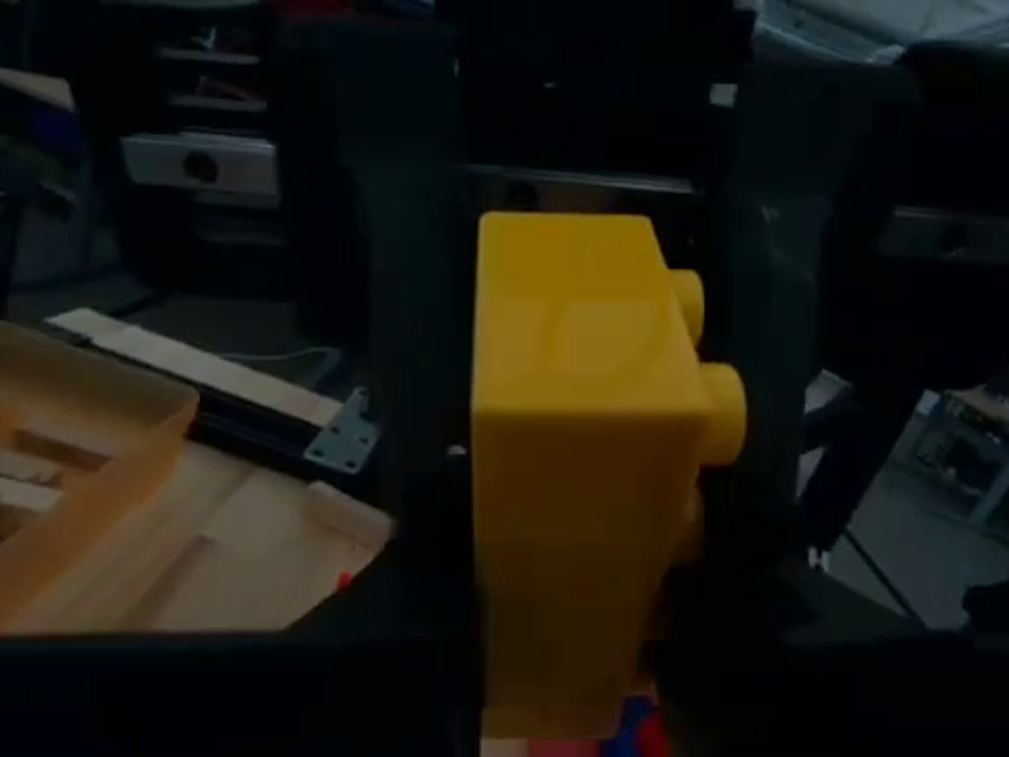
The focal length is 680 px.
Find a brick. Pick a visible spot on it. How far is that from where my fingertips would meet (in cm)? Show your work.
Where the fingertips would meet: at (570, 503), depth ≈ 11.0 cm
Brick: at (577, 463), depth ≈ 6.3 cm
Ahead = object depth − fingertip depth = 6.3 − 11.0 = -4.7 cm
Right of the fingertips ≈ -0.4 cm
Down from the fingertips ≈ -1.2 cm
Straight-line distance = √(ahead² + right² + down²) = √((-4.7)² + (-0.4)² + (-1.2)²) = 4.9 cm
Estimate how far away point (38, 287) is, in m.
2.627
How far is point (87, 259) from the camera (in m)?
3.084
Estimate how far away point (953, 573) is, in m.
3.478
